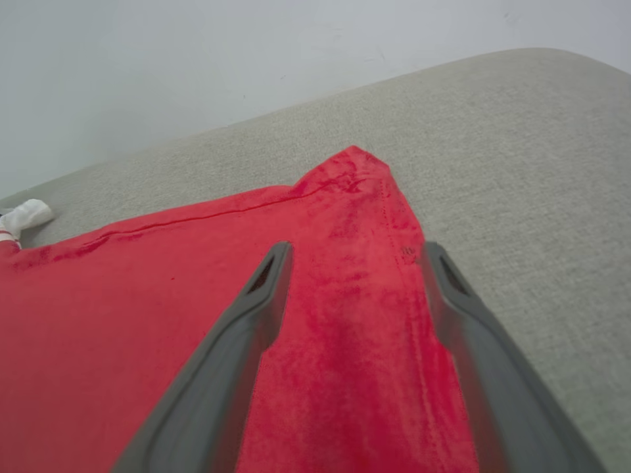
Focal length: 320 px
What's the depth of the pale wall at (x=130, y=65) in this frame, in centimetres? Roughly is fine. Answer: 49 cm.
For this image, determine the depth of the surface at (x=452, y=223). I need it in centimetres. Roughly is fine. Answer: 16 cm.
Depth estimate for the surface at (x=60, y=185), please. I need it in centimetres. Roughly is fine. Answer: 37 cm.
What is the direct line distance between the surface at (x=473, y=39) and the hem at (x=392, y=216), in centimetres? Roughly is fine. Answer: 48 cm.
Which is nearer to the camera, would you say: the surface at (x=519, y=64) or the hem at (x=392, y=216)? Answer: The hem at (x=392, y=216).
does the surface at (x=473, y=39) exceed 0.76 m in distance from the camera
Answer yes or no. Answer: No.
